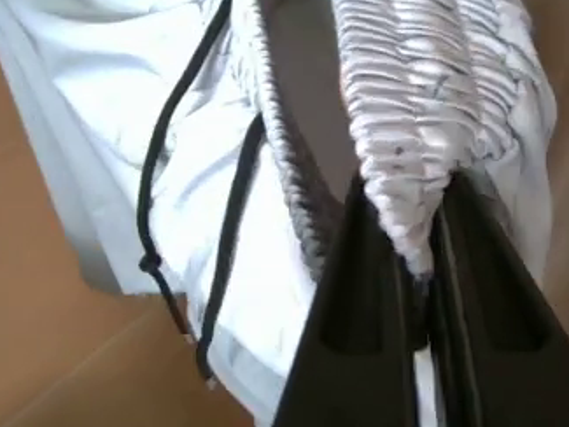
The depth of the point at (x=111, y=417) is 1.083 meters.
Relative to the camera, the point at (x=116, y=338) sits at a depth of 1.156 meters.
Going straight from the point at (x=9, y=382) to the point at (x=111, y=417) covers 0.196 meters.
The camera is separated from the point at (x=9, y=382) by 1.115 meters.
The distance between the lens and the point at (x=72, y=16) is 0.284 meters.
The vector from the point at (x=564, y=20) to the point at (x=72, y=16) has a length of 0.577 meters.
